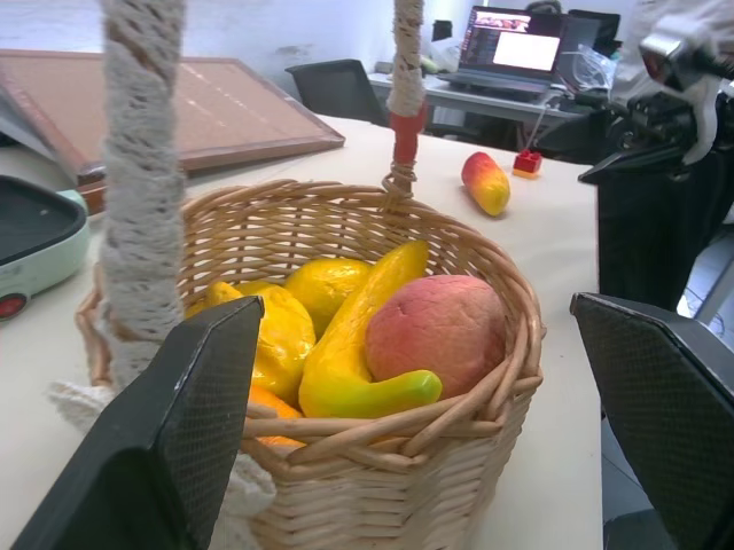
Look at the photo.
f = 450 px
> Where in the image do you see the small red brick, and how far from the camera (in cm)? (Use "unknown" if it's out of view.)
528,162, 70.3 centimetres
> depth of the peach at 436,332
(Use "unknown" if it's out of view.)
18.8 centimetres.
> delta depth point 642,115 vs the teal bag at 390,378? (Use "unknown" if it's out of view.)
unknown
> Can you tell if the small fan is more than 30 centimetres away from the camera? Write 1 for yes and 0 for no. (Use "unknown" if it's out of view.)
unknown
